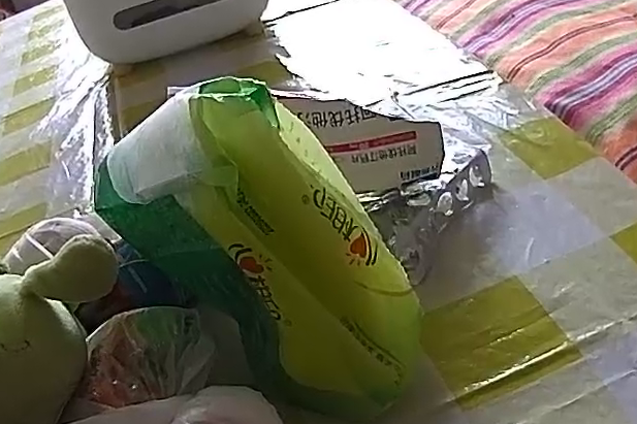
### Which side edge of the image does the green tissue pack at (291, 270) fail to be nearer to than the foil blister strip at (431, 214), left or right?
right

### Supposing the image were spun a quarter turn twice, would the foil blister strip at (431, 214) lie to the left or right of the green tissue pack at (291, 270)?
left

